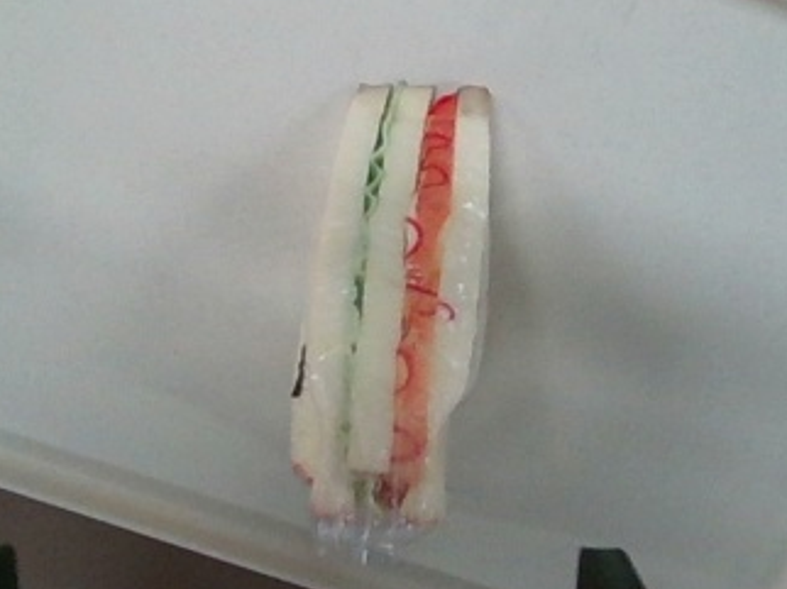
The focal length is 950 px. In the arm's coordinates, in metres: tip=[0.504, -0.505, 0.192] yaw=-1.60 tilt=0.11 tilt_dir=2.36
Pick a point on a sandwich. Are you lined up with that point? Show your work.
Sandwich: pixel (399, 294)
Spot straight below the gripper: (360, 343)
Offset right in the image ~ 0.011 m
Offset up in the image ~ 0.011 m
Image right, in the arm's axes = (cos(yaw), sin(yaw)) = (cos(-1.60), sin(-1.60)) = (-0.029, -1.000)
Image up, in the arm's axes = (-sin(yaw), cos(yaw)) = (1.000, -0.029)
Move = offset right * image right + offset up * image up = 0.011 * (-0.029, -1.000) + 0.011 * (1.000, -0.029) = (0.011, -0.011) m
Goal = tip + move = (0.504, -0.505) + (0.011, -0.011) = (0.515, -0.516) m
Length of the move = sqrt(0.011**2 + (-0.011)**2) = 0.016 m
Lined up (within 0.02 m)? 0.016 < 0.02, so yes
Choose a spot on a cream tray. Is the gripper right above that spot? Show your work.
Cream tray: pixel (76, 147)
Spot straight below the gripper: (360, 343)
Offset right in the image ~ -0.109 m
Offset up in the image ~ 0.046 m
Image right, in the arm's axes = (cos(yaw), sin(yaw)) = (cos(-1.60), sin(-1.60)) = (-0.029, -1.000)
Image up, in the arm's axes = (-sin(yaw), cos(yaw)) = (1.000, -0.029)
Move = offset right * image right + offset up * image up = -0.109 * (-0.029, -1.000) + 0.046 * (1.000, -0.029) = (0.049, 0.108) m
Goal = tip + move = (0.504, -0.505) + (0.049, 0.108) = (0.553, -0.397) m
Length of the move = sqrt(0.049**2 + 0.108**2) = 0.119 m
Lined up (within 0.02 m)? 0.119 >= 0.02, so no
